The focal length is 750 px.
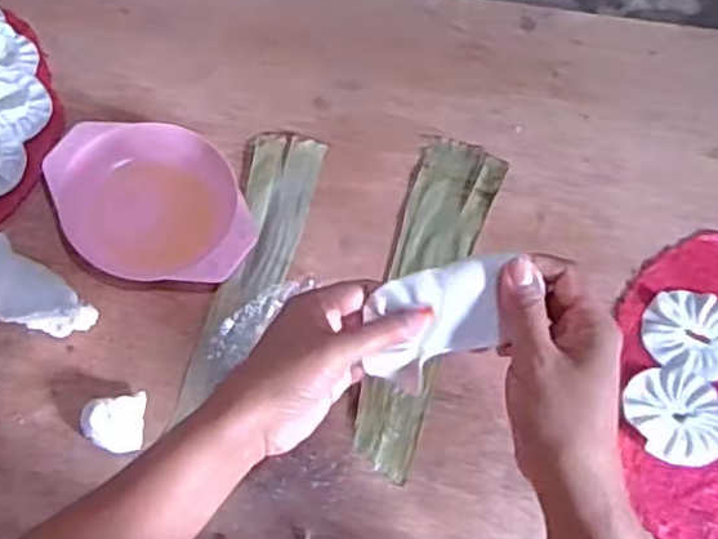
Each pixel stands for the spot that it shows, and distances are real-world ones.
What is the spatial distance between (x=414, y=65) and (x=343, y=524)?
42.7 cm

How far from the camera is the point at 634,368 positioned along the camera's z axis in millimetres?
637

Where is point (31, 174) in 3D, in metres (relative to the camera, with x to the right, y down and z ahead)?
(-0.289, -0.085, 0.625)

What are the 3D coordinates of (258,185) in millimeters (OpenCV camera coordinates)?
(-92, -73, 660)

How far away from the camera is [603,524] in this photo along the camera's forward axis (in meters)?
0.41

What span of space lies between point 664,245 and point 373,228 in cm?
23.4

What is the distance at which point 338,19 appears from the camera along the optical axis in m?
0.75

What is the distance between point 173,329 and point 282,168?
0.18 m

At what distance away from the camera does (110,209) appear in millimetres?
605

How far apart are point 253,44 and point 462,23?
0.653 ft

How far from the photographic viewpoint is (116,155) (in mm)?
622

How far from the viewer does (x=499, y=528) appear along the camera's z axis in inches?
22.56

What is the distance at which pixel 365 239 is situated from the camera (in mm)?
657

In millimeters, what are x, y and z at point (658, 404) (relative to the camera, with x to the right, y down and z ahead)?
(216, 105, 627)

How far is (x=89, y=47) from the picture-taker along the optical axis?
697 millimetres

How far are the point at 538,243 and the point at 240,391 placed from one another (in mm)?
356

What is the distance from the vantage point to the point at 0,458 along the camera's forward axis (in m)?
0.52
